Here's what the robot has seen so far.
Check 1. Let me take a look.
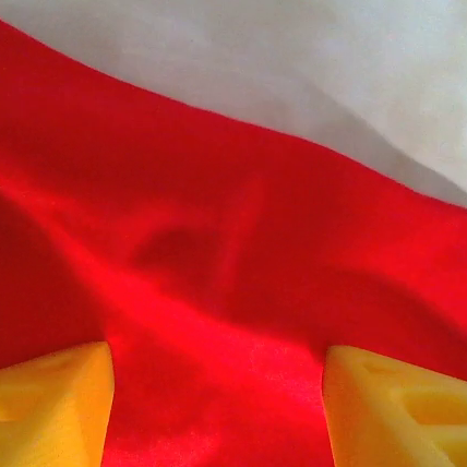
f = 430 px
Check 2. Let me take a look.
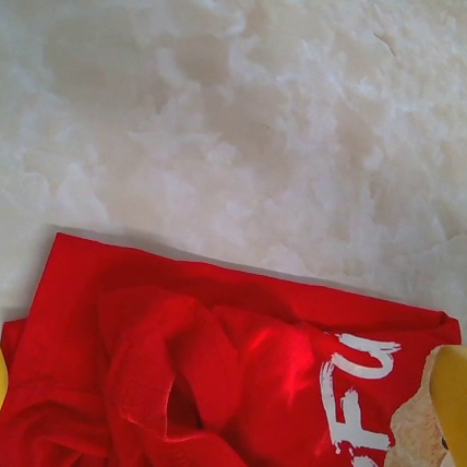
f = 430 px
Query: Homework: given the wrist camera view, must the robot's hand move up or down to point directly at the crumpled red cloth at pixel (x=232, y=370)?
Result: down
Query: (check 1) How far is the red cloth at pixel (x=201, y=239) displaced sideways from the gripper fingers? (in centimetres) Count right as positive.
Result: -0.4
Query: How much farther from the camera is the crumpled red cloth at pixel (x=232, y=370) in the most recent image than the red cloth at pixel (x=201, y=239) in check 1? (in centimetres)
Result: 11.7
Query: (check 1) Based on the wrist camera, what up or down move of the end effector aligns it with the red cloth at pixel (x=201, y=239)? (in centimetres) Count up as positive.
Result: +2.2
